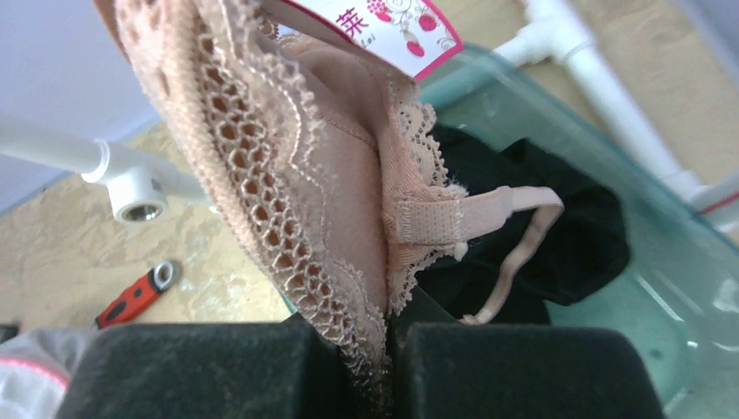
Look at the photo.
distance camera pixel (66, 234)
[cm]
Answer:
54.9 centimetres.
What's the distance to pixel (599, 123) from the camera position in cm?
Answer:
32.0 centimetres.
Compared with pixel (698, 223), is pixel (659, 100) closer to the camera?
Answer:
No.
